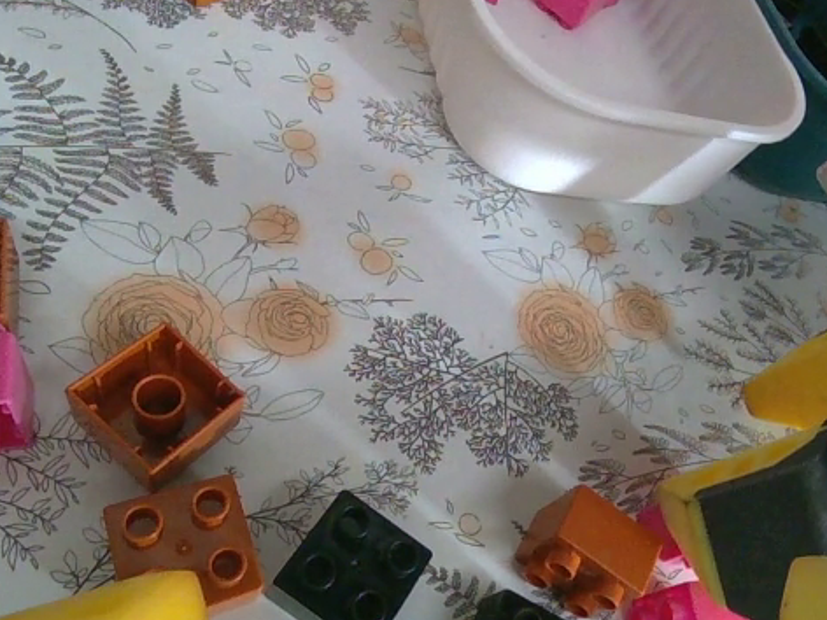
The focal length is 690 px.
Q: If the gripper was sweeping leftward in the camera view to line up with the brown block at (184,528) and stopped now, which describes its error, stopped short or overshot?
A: stopped short
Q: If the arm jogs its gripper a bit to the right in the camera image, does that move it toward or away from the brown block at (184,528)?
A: away from
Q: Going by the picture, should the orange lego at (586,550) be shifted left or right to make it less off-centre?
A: left
